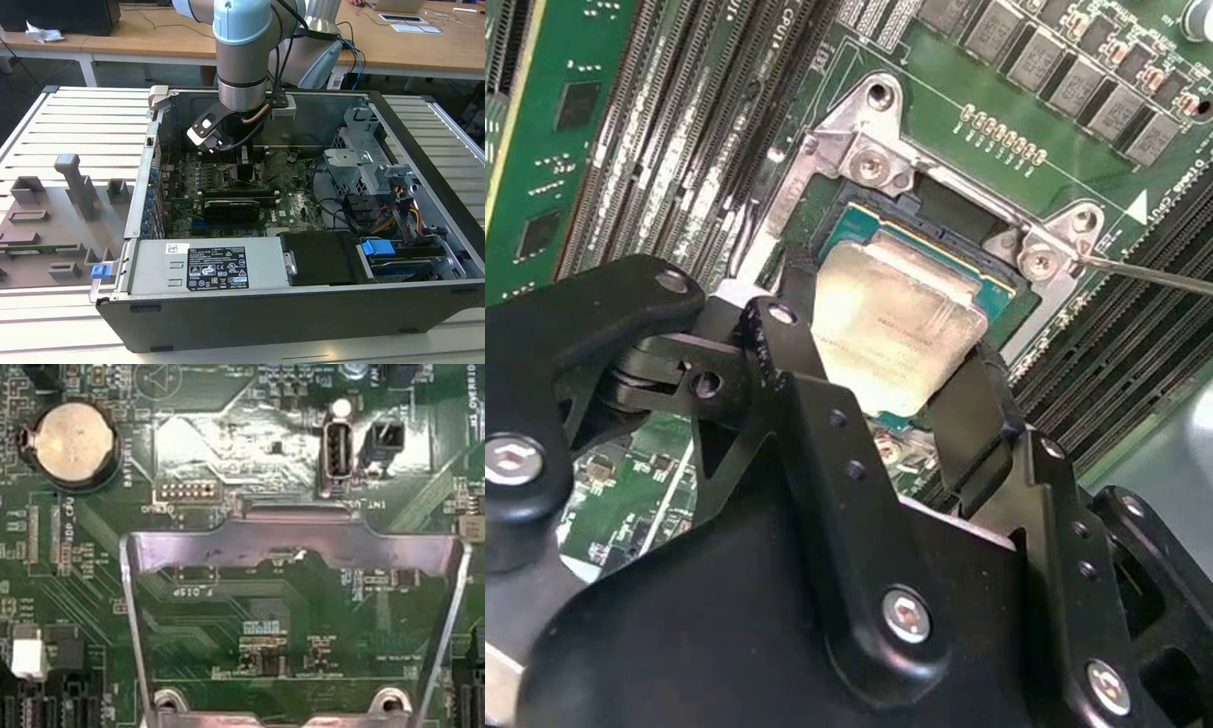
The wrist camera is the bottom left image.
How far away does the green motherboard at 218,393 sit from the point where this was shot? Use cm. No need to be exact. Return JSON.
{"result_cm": 18}

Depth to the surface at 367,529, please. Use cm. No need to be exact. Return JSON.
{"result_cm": 17}

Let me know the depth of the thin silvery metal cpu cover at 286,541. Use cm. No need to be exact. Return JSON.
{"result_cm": 17}

